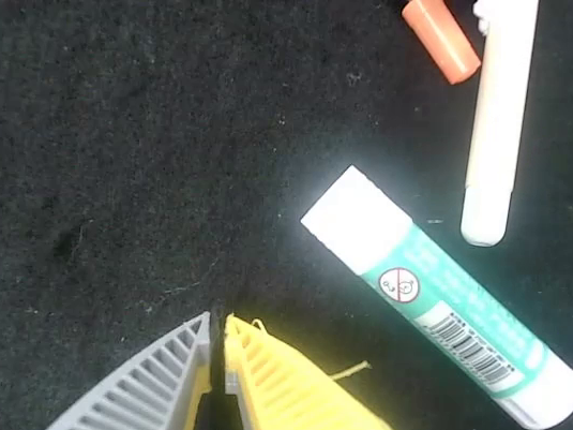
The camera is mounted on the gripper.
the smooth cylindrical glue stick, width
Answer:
Roughly 1.8 centimetres
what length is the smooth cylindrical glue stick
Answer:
Roughly 8.0 centimetres
